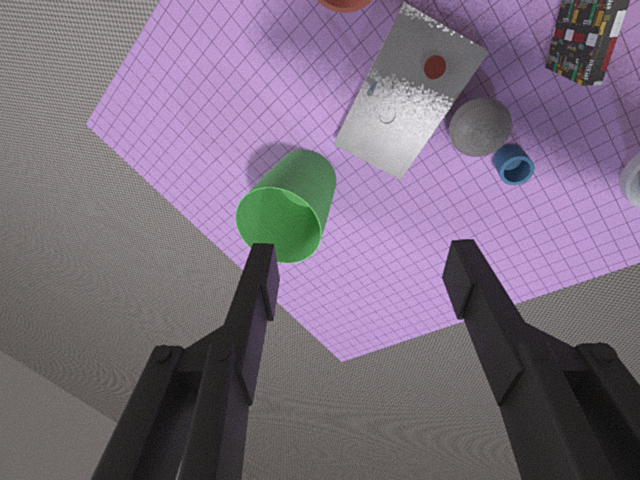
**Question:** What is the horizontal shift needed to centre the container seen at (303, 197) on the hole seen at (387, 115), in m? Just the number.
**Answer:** 0.158

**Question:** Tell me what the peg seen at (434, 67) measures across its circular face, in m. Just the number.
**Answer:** 0.023

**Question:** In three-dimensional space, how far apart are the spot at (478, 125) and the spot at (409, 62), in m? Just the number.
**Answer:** 0.105

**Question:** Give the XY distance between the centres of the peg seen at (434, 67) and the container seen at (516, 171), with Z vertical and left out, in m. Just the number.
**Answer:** 0.159

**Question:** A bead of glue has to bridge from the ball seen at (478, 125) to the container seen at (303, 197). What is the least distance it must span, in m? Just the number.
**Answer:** 0.162

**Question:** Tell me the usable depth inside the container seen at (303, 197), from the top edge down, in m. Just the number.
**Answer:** 0.138

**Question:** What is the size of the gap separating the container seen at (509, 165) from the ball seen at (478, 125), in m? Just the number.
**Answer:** 0.018

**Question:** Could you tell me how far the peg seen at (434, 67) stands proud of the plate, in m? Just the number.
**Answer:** 0.008

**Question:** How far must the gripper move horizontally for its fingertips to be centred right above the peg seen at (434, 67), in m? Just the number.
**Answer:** 0.045

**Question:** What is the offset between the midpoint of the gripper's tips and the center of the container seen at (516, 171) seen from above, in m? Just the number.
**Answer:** 0.181

